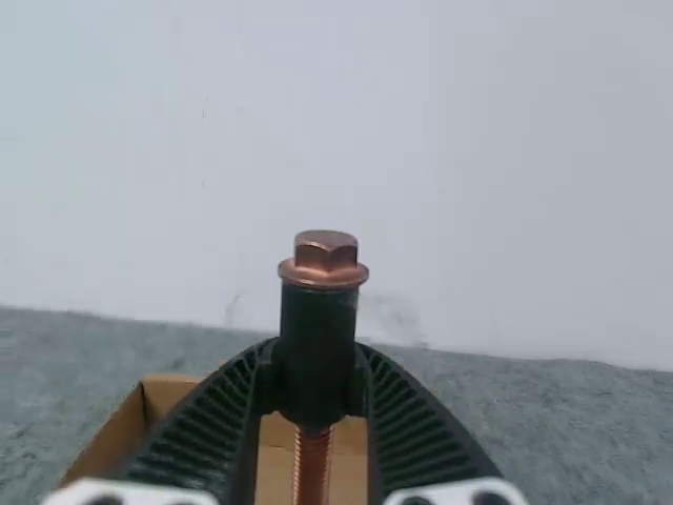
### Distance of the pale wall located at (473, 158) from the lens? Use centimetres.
Close to 35 centimetres.

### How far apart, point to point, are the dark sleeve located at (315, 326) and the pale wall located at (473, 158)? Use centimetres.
Roughly 27 centimetres in a straight line.

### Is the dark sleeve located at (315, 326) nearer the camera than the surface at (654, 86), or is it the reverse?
It looks like the dark sleeve located at (315, 326) is nearer.

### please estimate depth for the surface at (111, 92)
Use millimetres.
354 millimetres from the camera.

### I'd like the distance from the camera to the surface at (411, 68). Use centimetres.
Its depth is about 33 centimetres.

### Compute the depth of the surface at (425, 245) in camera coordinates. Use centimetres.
About 37 centimetres.

